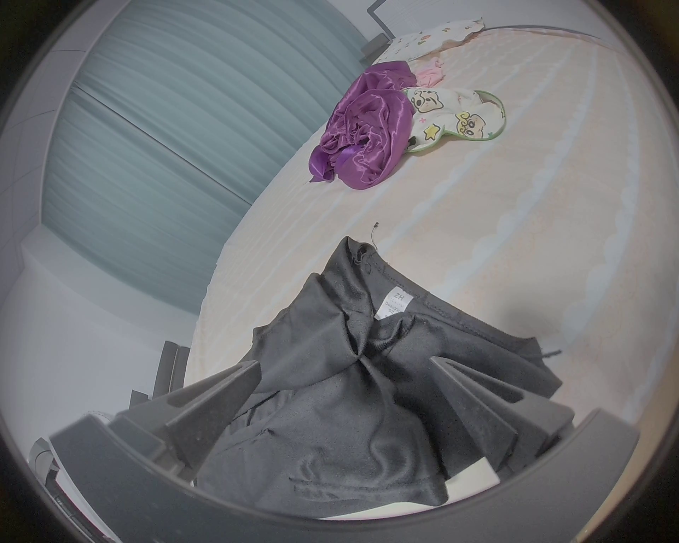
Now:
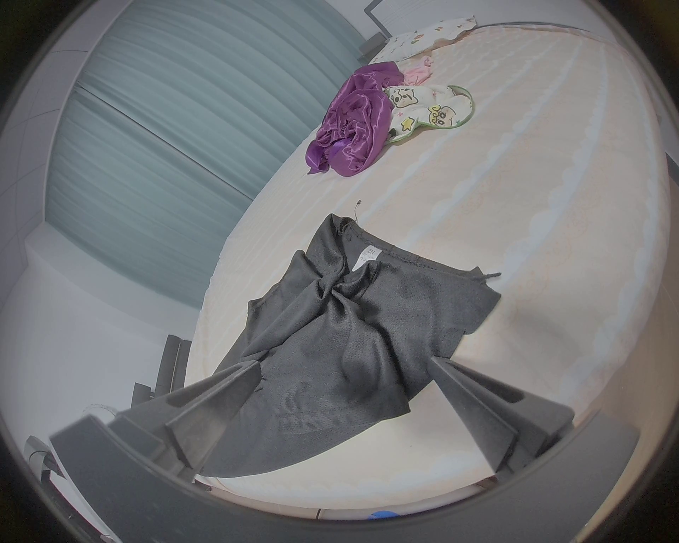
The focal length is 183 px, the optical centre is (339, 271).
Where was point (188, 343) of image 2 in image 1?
[186, 350]
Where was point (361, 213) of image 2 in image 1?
[380, 240]
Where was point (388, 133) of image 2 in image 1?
[408, 142]
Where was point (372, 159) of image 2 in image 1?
[389, 171]
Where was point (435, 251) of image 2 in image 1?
[482, 307]
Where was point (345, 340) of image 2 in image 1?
[373, 416]
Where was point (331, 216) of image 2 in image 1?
[347, 240]
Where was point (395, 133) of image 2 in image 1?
[415, 141]
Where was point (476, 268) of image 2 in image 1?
[533, 340]
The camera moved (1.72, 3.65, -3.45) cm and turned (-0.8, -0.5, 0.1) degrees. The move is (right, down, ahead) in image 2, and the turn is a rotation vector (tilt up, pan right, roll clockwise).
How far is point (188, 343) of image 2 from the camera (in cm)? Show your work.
In image 1: (186, 350)
Lens distortion: too large to triangulate
Depth by eye ≈ 166.6 cm
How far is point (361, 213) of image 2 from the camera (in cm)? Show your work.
In image 1: (380, 240)
Lens distortion: small
Without the rotation = (380, 240) rotated by (0.8, 0.5, -0.1) degrees = (382, 237)
Parallax in y = 237 - 213 = 24 px
Pixels from centre = 237 - 271 = -34 px
Depth = (focal length × move down - pixels from centre × move ahead) / parallax = (183 × 3.65 - (-34) × (-3.45)) / 24 = (667.95 - 117.3) / 24 = 550.65 / 24 = 22.9 cm
